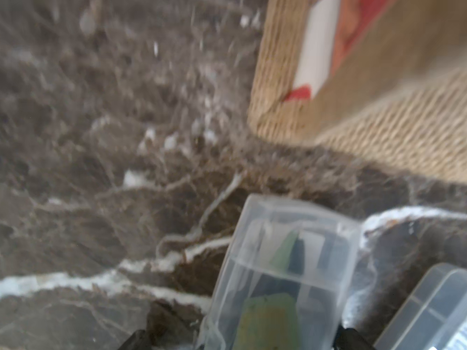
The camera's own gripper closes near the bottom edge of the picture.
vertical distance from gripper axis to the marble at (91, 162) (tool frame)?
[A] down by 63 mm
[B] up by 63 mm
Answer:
B
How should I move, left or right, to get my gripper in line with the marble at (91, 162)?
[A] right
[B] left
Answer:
B
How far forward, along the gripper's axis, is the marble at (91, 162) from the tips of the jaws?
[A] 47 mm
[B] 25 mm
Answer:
B
